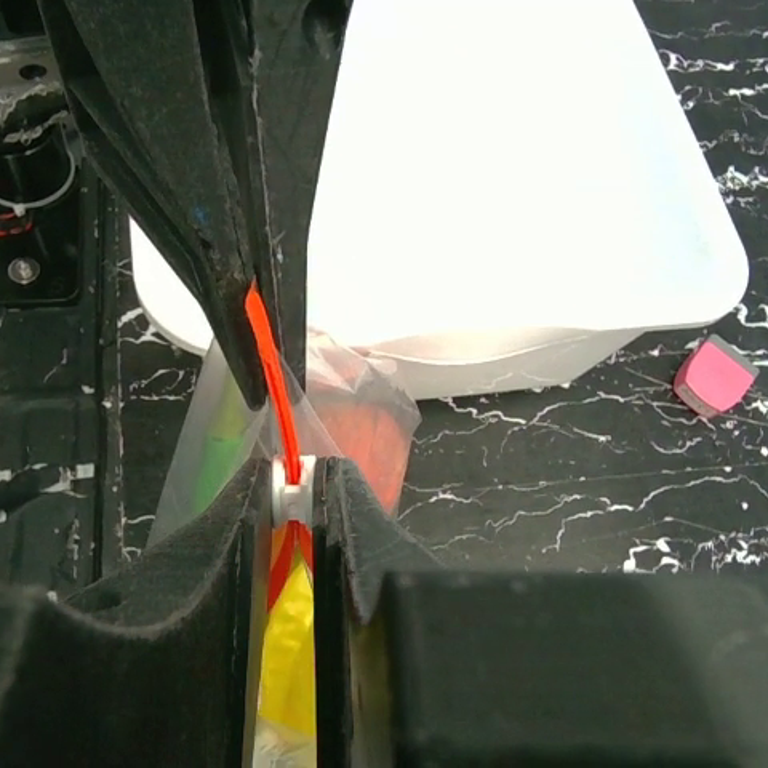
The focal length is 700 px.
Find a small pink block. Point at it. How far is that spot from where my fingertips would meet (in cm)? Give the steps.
Where the fingertips would meet: pixel (295, 471), depth ≈ 14.9 cm
Small pink block: pixel (716, 375), depth ≈ 48.8 cm
Ahead = object depth - fingertip depth = 48.8 - 14.9 = 33.9 cm
Right of the fingertips ≈ 27.9 cm
Down from the fingertips ≈ -2.8 cm
Total distance = sqrt(ahead^2 + right^2 + down^2) = sqrt(33.9^2 + 27.9^2 + (-2.8)^2) = 44.0 cm
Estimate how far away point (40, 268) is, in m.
0.458
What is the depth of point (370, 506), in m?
0.113
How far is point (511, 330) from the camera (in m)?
0.330
